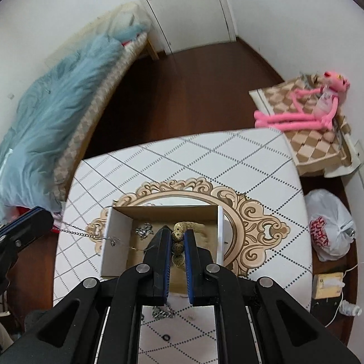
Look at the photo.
**How far is the table at 248,156 away from pixel 230,93? Tell me briefly.**
99.7 cm

**distance camera the table at 248,156
Tell me briefly.**
About 31.4 cm.

**Is pixel 181,316 in excess of 40 cm from the lens? Reply YES or NO.**
NO

**Are the camera and pixel 291,249 more than 10 cm apart? Reply YES or NO.**
YES

**the depth at pixel 246,87? Tell me briefly.**
Around 107.9 cm.

